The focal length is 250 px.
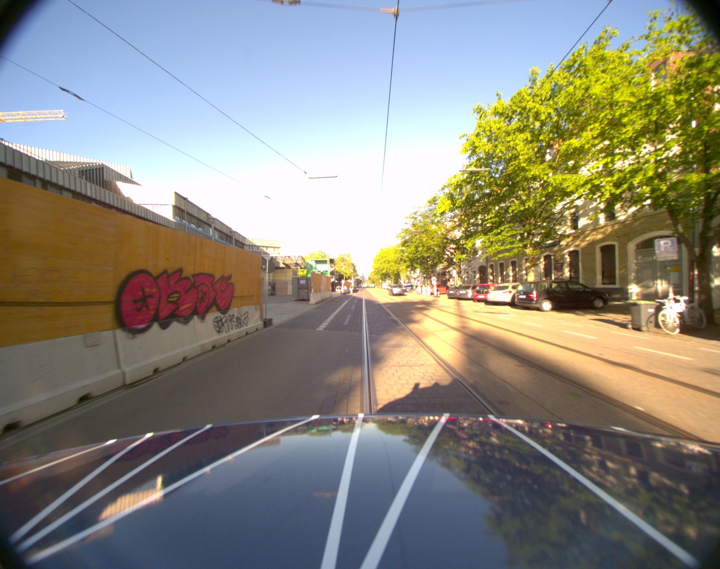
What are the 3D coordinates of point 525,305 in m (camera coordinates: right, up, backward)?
(8.83, -0.96, -13.59)

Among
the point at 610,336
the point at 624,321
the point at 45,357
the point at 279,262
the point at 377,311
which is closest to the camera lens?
the point at 45,357

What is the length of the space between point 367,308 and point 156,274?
13706mm

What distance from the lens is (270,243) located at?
7588 cm

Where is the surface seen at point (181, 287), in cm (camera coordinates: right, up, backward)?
(-424, -1, -596)

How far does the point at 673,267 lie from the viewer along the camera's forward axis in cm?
1242

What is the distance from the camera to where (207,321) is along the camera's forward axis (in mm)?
6962

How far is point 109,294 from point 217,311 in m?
3.25

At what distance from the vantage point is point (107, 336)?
14.0ft

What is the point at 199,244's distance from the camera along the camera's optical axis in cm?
651

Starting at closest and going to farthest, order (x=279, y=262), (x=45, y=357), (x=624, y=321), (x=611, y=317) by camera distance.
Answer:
(x=45, y=357)
(x=624, y=321)
(x=611, y=317)
(x=279, y=262)

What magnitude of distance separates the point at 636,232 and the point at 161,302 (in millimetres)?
21354

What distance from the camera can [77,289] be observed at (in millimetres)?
3815

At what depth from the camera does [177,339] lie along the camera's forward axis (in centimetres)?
577

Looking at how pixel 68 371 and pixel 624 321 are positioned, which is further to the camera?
pixel 624 321

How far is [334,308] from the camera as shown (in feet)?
62.5

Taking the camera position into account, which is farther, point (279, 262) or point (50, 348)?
point (279, 262)

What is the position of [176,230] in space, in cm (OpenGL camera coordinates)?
(-2728, 837, -3736)

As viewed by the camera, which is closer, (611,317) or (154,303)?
(154,303)

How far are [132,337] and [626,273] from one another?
2177 centimetres

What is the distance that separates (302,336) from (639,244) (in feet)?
61.1

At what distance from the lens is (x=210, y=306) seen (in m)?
7.05

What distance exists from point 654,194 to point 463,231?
16.6m
